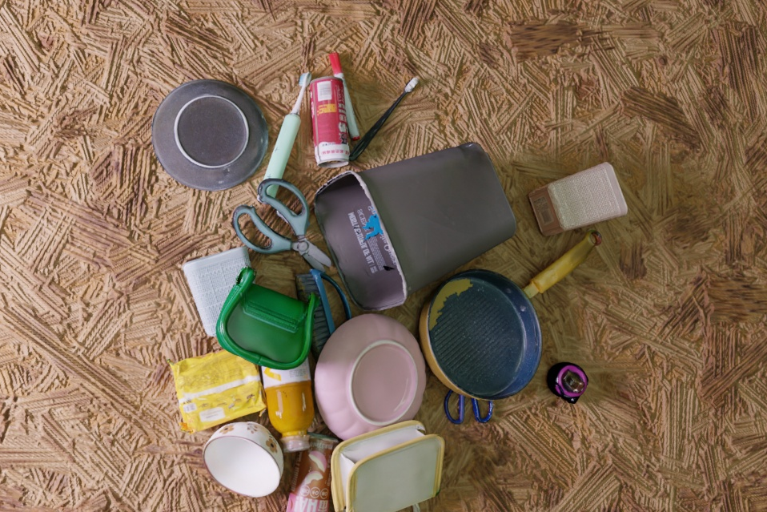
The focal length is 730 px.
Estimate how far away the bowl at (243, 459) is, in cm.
102.3
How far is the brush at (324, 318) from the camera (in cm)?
108.9
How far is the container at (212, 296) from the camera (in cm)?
105.3
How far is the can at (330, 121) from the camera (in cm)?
114.0
